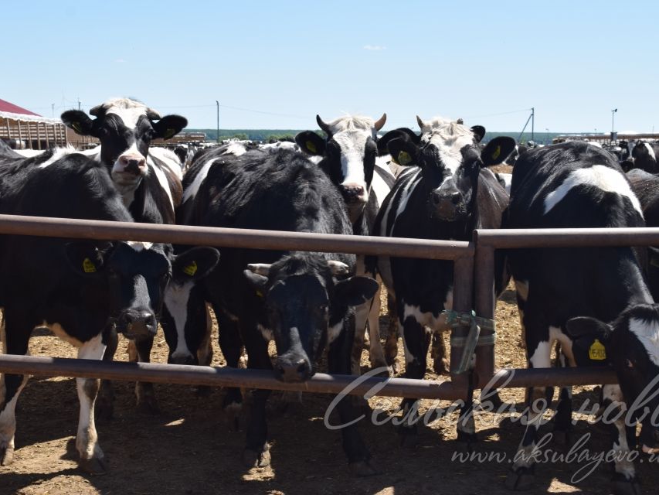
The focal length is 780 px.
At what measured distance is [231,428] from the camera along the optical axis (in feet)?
18.5

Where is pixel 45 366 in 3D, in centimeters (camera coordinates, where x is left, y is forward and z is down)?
(145, 396, 61)

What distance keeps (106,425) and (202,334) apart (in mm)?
985

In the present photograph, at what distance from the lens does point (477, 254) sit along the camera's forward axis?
391 centimetres

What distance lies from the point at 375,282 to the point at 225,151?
3.90 metres

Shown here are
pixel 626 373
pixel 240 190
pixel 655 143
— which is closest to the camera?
pixel 626 373

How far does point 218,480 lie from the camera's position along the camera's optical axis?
15.3 feet

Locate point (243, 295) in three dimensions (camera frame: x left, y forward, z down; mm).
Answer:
(557, 5041, 308)

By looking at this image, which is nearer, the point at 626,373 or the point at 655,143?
the point at 626,373

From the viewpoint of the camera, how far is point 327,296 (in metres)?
4.29

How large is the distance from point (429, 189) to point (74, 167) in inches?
96.3

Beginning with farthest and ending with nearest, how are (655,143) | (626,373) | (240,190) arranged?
(655,143) → (240,190) → (626,373)

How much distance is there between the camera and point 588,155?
5.71 m

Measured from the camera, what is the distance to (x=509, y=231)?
3919 millimetres

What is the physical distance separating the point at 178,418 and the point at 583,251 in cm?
319

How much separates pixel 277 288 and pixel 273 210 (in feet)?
3.31

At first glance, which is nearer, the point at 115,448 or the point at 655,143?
the point at 115,448

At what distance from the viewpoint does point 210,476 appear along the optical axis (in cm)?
473

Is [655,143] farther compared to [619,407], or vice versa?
[655,143]

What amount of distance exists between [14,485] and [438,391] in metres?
2.52

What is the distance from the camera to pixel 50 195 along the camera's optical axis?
516 cm

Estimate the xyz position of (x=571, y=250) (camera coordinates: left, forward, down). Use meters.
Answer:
(-1.45, 4.69, 0.02)

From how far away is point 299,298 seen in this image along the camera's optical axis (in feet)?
13.8
